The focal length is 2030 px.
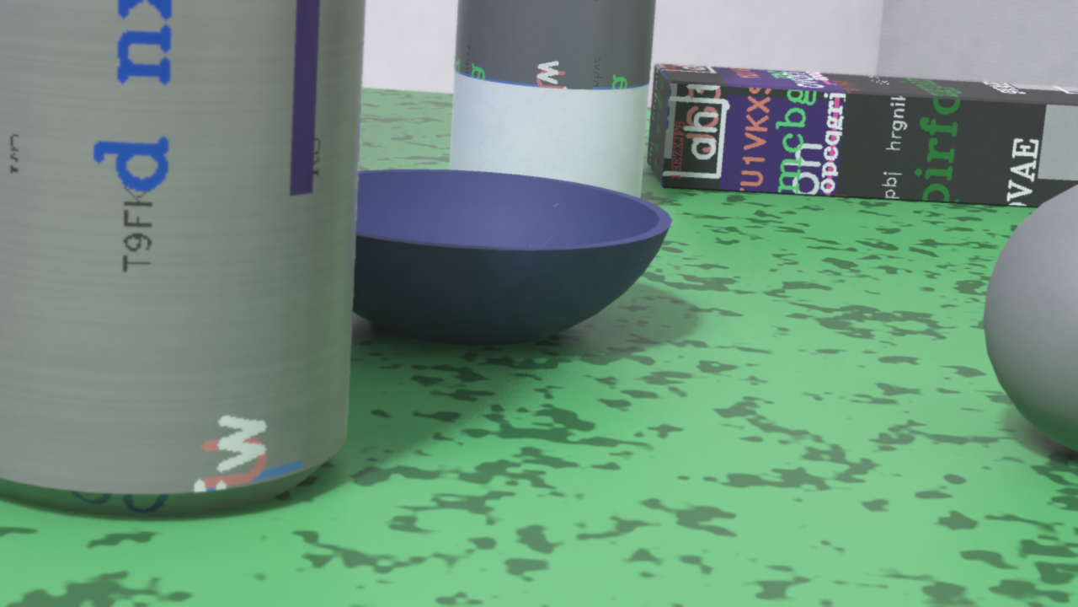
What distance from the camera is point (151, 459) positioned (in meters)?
0.333

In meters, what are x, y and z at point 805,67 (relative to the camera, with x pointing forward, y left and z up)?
(4.472, -0.586, 0.518)

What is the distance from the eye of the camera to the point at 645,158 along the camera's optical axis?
73.0 cm

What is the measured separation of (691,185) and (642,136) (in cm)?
5.7

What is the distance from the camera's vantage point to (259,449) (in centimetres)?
34.2

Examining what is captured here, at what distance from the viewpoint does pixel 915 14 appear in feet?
14.794

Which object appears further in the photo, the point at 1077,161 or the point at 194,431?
the point at 1077,161

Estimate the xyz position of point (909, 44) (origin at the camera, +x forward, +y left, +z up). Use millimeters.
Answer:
(4531, -825, 577)

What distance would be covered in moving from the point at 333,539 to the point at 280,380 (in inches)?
1.10

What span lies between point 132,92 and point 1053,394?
184 mm

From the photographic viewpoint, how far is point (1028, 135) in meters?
0.675

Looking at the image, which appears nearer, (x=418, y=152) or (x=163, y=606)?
(x=163, y=606)

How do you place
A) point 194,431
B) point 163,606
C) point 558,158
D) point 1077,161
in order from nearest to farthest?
point 163,606 → point 194,431 → point 558,158 → point 1077,161

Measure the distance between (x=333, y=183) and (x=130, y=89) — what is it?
0.135ft

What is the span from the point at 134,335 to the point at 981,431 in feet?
0.605

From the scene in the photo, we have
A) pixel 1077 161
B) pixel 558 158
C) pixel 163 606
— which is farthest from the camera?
pixel 1077 161

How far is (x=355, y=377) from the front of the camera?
1.414 ft

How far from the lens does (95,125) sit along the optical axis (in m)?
0.319

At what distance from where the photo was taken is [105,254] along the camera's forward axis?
0.324 meters

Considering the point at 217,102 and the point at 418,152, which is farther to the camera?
the point at 418,152

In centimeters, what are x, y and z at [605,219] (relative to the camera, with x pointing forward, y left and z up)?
(50.3, -1.6, 2.1)

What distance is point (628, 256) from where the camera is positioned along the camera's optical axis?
45.0 centimetres

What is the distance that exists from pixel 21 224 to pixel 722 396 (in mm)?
167
